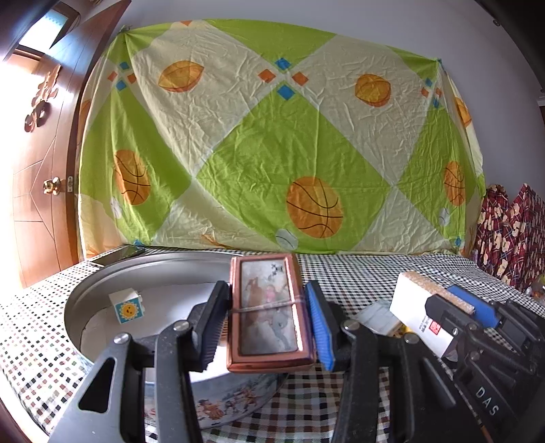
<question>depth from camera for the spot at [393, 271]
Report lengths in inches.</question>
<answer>17.3 in</answer>
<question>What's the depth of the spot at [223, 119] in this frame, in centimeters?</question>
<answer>46.5 cm</answer>
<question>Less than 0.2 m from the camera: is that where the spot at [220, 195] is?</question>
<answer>no</answer>
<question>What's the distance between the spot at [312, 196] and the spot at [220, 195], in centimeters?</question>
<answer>23.2 cm</answer>
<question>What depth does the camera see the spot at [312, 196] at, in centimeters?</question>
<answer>51.3 cm</answer>
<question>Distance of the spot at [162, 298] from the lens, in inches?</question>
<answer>11.1 in</answer>
